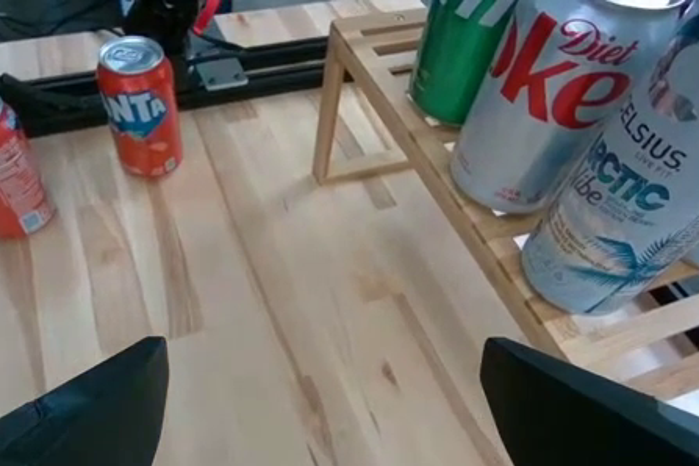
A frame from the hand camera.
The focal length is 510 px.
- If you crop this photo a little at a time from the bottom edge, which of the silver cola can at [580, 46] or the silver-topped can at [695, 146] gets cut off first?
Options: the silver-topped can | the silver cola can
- the silver-topped can
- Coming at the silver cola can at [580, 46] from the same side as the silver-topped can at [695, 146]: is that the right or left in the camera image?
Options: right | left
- right
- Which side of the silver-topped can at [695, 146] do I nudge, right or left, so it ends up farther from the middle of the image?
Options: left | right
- left
